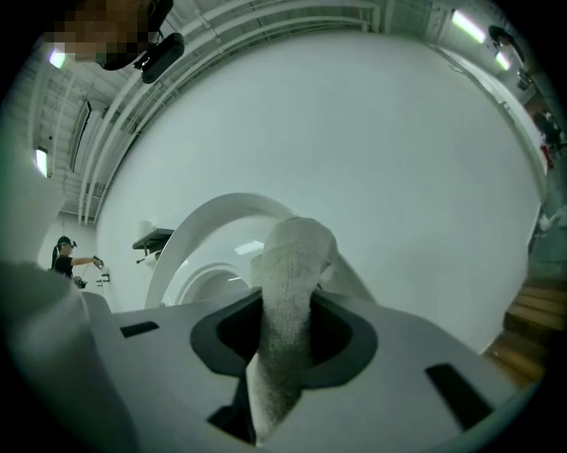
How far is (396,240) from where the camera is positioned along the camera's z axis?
0.911 feet

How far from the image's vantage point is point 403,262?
0.266 m

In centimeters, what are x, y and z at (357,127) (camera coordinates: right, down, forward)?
(22.7, -30.5, 33.6)

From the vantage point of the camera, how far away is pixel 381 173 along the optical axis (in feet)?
1.002

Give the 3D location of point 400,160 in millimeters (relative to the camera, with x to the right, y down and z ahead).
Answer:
(336, -187, 295)

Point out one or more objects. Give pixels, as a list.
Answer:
- cloth (291, 257)

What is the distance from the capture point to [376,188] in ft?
0.996

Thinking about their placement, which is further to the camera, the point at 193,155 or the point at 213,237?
the point at 193,155

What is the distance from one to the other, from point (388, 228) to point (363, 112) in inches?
15.64

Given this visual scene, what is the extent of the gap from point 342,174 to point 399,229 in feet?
0.674

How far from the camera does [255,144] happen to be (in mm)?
416

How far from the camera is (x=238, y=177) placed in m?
0.411

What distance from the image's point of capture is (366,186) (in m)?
0.311

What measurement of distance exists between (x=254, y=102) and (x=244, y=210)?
574mm

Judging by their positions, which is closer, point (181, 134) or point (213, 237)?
point (213, 237)

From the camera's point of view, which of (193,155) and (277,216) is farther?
(193,155)

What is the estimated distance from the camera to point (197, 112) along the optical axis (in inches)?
23.29

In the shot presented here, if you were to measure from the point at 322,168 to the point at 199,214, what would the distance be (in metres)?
0.320
